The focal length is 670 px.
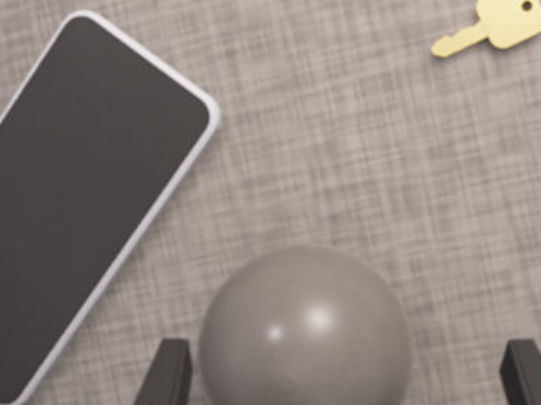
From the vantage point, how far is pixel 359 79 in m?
0.233

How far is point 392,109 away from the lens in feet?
0.760

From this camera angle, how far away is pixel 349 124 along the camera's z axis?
0.770 ft

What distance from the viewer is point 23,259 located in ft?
0.827

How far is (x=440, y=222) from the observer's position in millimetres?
230

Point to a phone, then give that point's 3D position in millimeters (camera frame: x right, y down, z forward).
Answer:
(51,209), at (-79, 2, 249)

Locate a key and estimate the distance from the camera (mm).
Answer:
(498, 20), 220 mm

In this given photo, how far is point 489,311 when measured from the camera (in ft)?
0.747

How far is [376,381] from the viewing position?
17.9 cm
